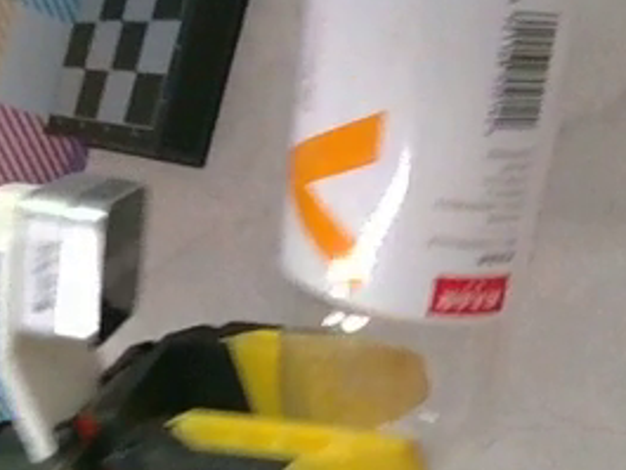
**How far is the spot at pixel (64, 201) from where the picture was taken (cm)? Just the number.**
24.5

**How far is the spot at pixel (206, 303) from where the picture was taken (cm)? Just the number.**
63.9

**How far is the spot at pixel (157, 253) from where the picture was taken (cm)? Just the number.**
69.2

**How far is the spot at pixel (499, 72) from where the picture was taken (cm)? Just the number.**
20.7

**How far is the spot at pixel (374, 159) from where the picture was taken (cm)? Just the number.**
21.4

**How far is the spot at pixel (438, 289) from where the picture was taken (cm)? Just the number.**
22.1

